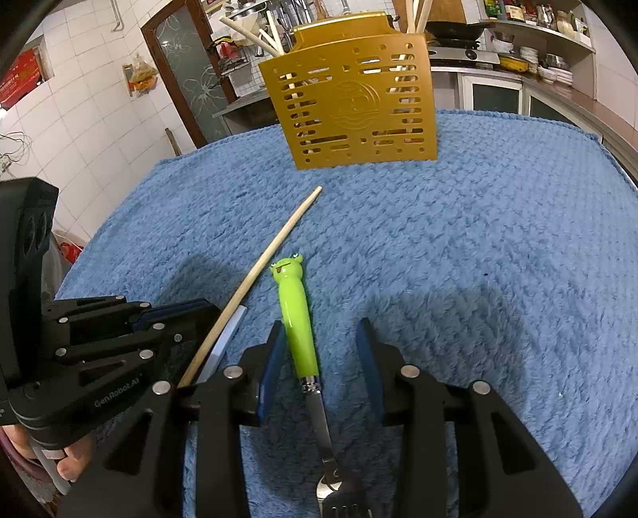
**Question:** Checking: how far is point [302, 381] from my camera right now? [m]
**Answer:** Approx. 0.111 m

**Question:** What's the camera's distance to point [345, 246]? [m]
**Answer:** Approx. 0.167 m

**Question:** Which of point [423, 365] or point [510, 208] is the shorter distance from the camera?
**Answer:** Point [423, 365]

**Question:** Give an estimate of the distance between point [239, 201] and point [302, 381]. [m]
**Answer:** Approx. 0.200 m

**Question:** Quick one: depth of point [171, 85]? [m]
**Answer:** Approx. 1.390 m

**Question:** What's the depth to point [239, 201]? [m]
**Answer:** Approx. 0.248 m

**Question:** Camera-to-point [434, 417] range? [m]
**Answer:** Approx. 0.053 m

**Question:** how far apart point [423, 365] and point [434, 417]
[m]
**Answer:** Approx. 0.053 m

